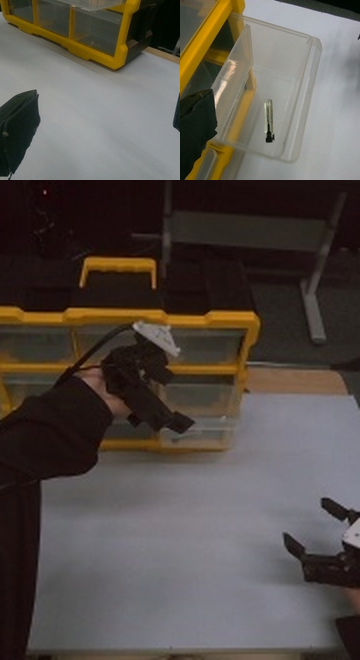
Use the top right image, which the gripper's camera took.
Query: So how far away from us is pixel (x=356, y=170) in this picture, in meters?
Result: 0.280 meters
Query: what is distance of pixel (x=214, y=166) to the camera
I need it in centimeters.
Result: 25.5 centimeters
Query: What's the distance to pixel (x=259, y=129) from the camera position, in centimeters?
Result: 31.4 centimeters
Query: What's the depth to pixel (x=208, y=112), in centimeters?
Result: 8.3 centimeters
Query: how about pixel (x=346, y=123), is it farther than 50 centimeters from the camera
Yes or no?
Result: No
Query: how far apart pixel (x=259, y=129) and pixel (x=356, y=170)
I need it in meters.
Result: 0.192 meters
